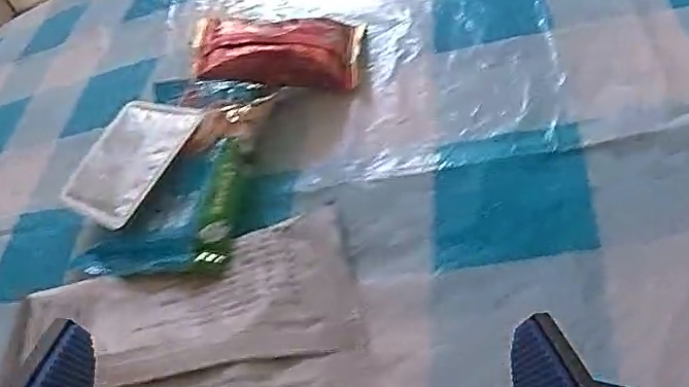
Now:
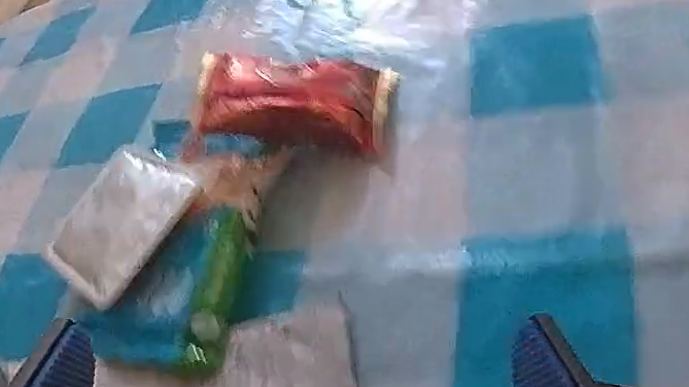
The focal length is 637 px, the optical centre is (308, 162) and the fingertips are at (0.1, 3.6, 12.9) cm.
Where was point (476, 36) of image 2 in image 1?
out of view
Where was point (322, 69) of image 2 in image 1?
[303, 24]
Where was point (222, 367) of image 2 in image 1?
[230, 267]
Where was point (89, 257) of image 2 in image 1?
[103, 192]
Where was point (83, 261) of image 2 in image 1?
[98, 197]
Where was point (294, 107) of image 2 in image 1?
[281, 51]
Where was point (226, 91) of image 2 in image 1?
[219, 43]
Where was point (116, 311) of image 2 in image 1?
[132, 231]
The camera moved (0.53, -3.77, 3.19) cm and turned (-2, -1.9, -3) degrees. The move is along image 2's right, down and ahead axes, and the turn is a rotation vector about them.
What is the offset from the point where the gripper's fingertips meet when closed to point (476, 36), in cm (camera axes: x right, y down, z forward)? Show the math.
In image 1: out of view, so can't triangulate
Depth ≈ 27.0 cm
Right of the camera ≈ 7.4 cm
Down from the camera ≈ -5.6 cm
Offset = (right, down, depth) - fingertips = (7.4, -5.6, 27.0) - (0.1, 3.6, 12.9) = (7.3, -9.2, 14.1) cm
If I closed now, would that point be between the fingertips? no
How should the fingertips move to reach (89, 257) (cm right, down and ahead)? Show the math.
In image 1: (103, 192)
Lens distortion: small
Without the rotation = (103, 192) rotated by (2, 1.9, 3) degrees = (126, 159)
Disparity in y = 159 - 257 = -98 px
Pixels from centre = 159 - 162 = -3 px
Depth = (focal length * move down - pixels from centre * move ahead) / disparity = (637 * (-3.77) - (-3) * 3.19) / (-98) = (-2401.49 - (-9.57)) / (-98) = -2391.92 / (-98) = 24.4 cm
Right of the camera ≈ -8.9 cm
Down from the camera ≈ 3.8 cm
Offset = (right, down, depth) - fingertips = (-8.9, 3.8, 24.4) - (0.1, 3.6, 12.9) = (-9.0, 0.2, 11.5) cm
If I closed now, would that point be between the fingertips? no
